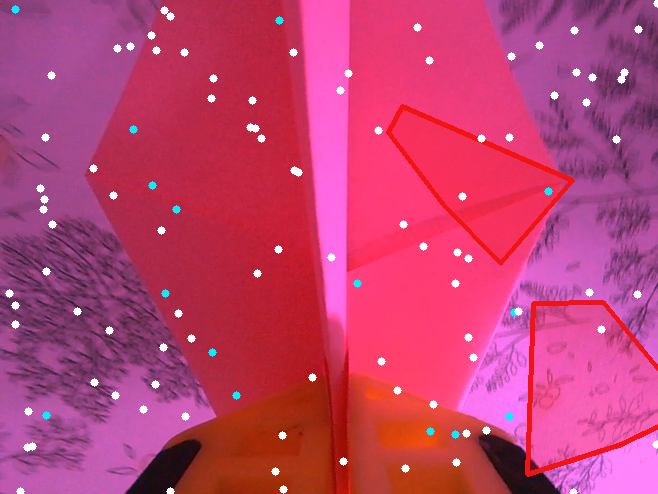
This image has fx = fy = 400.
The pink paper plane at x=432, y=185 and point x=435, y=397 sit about 0.054 metres from each other.
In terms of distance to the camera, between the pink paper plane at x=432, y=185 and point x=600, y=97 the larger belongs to point x=600, y=97.
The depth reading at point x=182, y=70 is 0.091 metres.
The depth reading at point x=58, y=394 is 0.118 metres.
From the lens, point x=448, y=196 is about 0.094 metres away.
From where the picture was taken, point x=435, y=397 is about 0.102 metres away.
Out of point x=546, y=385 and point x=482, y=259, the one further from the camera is point x=546, y=385.
